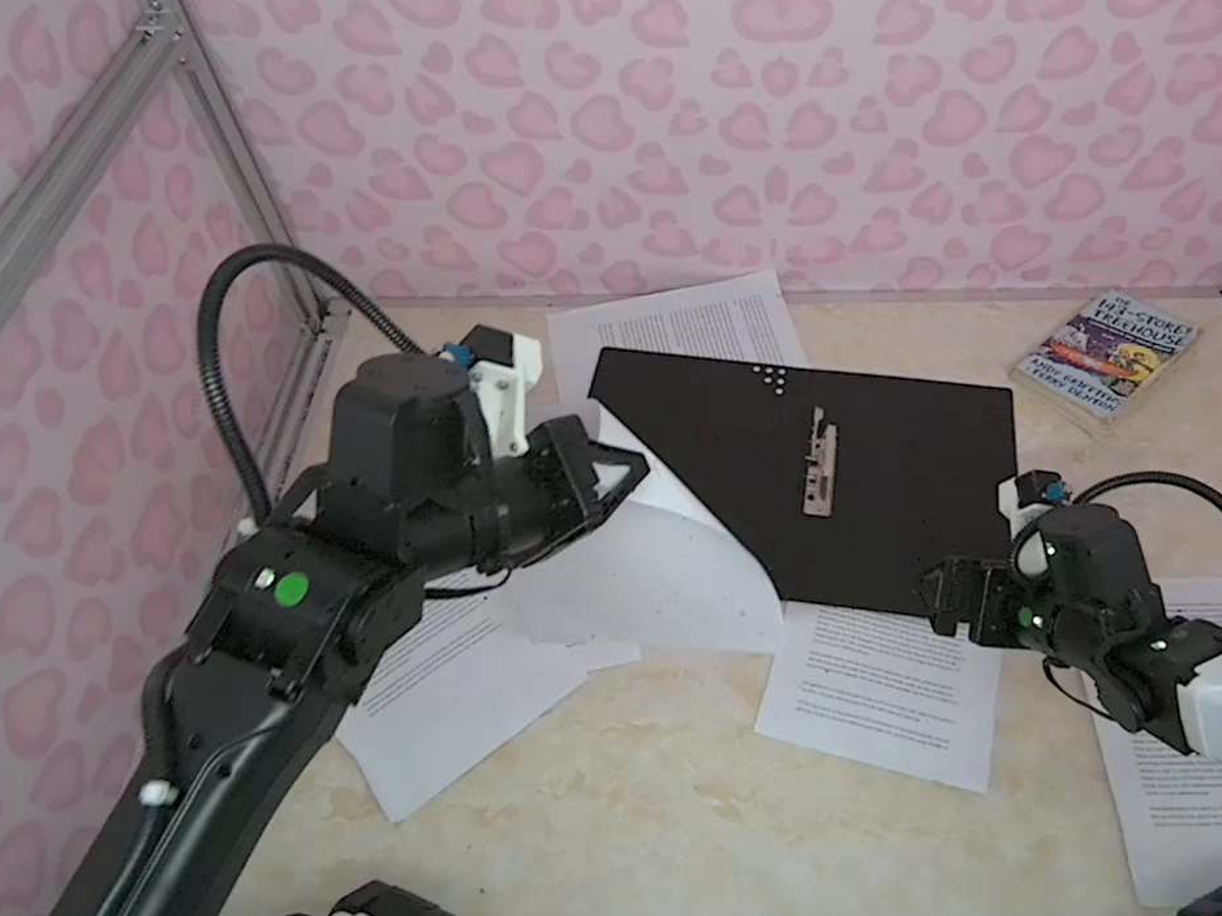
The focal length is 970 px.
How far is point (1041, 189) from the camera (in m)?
1.150
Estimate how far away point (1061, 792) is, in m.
0.851
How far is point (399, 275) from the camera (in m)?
1.246
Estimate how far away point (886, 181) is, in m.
1.140
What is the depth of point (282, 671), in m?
0.430
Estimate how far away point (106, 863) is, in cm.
40.2
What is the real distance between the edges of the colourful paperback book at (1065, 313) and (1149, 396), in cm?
14.8
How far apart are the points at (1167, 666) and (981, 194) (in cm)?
66.7
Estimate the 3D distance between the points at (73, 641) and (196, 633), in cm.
52.9
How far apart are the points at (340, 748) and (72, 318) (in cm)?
44.5
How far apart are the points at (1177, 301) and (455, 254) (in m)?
0.917
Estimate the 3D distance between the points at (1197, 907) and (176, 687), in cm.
65.7
